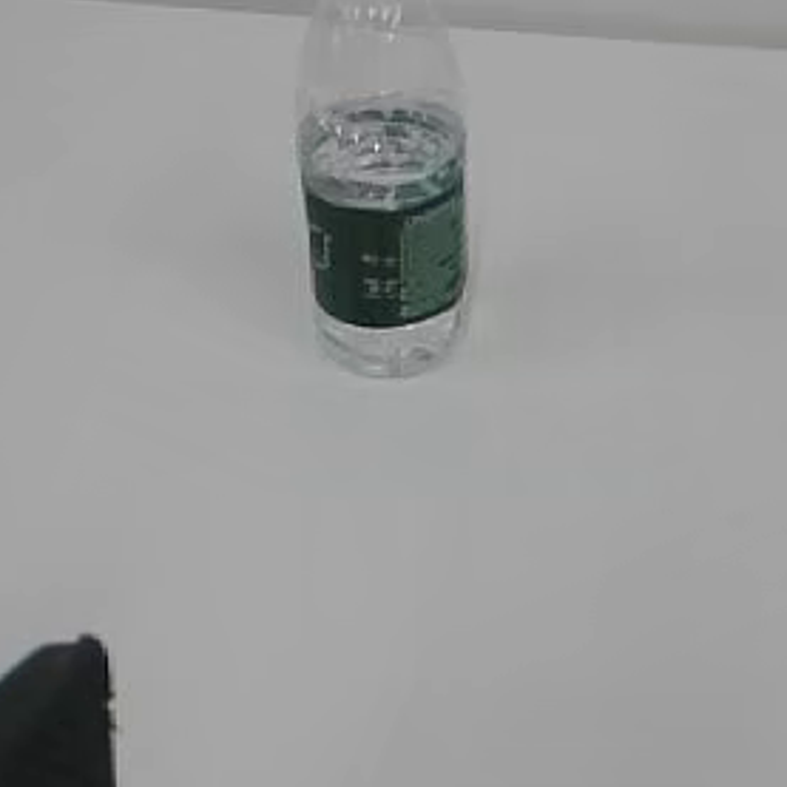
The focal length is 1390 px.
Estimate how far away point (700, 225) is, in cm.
61.4
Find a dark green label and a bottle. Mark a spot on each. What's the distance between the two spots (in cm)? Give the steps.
Dark green label: at (382, 248), depth ≈ 49.3 cm
Bottle: at (382, 149), depth ≈ 47.5 cm
Difference across the image ≈ 3.2 cm
Depth difference = 49.3 - 47.5 = 1.8 cm
Total distance = sqrt(difference across the image^2 + depth difference^2) = sqrt(3.2^2 + 1.8^2) = 3.7 cm
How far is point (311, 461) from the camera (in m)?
0.504
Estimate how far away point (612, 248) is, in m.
0.601
